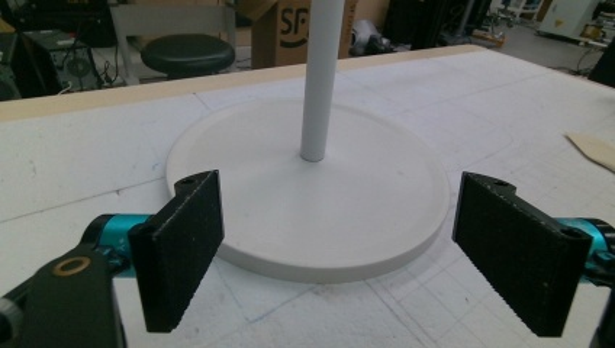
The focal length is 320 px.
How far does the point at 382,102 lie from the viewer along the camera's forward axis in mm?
378

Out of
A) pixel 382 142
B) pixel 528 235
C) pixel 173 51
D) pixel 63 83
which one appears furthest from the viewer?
pixel 63 83

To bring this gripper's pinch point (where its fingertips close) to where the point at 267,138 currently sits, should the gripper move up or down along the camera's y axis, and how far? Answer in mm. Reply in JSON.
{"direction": "up", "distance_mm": 37}

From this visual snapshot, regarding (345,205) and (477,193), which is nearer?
(477,193)

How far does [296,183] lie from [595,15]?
212.23 inches

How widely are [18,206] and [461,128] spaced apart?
0.38 meters

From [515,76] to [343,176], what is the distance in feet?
1.56

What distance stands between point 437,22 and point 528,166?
1583mm

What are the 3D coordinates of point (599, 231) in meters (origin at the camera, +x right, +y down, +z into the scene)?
(0.068, 0.013, 0.073)

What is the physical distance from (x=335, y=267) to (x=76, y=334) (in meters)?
0.13

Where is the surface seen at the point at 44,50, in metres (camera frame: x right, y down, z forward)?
(-1.040, -0.491, 1.234)

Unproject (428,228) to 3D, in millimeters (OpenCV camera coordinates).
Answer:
(75, 33, 194)

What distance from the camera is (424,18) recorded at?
5.355ft

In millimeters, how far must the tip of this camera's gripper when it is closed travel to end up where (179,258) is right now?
58

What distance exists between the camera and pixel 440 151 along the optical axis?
0.30m

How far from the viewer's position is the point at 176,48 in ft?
3.54

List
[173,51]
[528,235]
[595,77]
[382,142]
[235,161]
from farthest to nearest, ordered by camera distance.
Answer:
1. [595,77]
2. [173,51]
3. [382,142]
4. [235,161]
5. [528,235]

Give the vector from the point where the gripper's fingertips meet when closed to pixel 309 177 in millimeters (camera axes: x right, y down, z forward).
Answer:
(-8, -5, 110)

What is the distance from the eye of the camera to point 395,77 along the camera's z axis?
456 millimetres

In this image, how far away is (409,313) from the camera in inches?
6.23

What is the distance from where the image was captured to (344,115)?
311 mm

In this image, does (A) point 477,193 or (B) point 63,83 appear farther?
(B) point 63,83

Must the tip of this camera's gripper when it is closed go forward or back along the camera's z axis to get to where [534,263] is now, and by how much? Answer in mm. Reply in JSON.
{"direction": "back", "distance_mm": 44}

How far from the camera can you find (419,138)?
0.937 feet

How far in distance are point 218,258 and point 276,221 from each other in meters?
0.04

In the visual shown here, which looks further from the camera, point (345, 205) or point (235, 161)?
point (235, 161)

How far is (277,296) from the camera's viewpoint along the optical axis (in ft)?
0.52
